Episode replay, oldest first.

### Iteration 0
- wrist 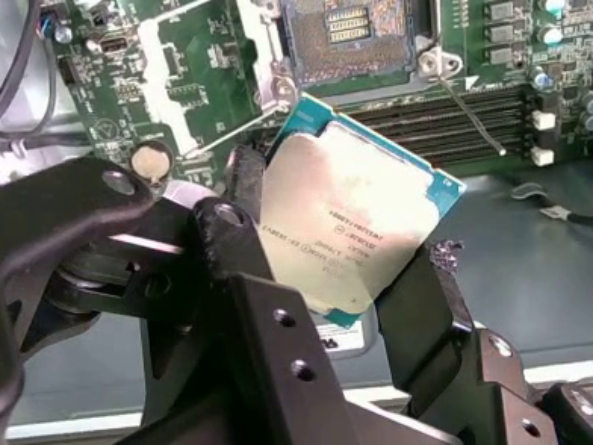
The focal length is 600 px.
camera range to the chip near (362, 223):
14.3 centimetres
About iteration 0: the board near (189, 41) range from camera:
29.2 centimetres
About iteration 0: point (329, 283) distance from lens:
15.0 centimetres

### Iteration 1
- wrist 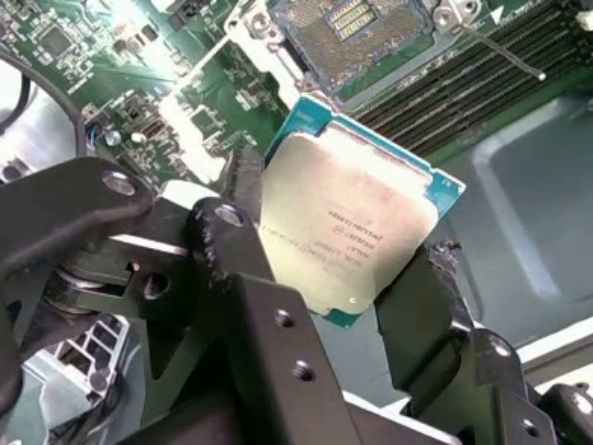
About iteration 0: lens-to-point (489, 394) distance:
9.8 centimetres
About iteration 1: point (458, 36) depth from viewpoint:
28.5 centimetres

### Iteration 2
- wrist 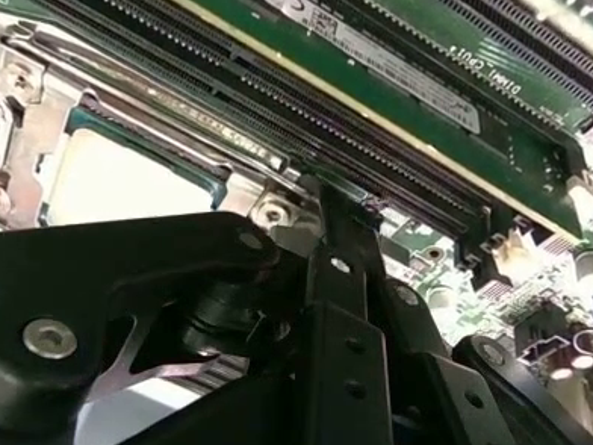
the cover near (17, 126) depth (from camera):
15.2 centimetres
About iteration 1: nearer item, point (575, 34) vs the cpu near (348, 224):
The cpu near (348, 224)
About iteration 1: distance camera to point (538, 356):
19.3 centimetres
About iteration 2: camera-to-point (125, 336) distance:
9.5 centimetres
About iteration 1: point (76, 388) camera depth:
30.6 centimetres
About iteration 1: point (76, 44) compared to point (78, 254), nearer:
Point (78, 254)
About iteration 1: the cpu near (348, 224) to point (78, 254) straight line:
6.8 centimetres
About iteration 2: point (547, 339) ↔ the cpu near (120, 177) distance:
12.4 centimetres
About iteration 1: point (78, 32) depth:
28.8 centimetres
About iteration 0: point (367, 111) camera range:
30.7 centimetres
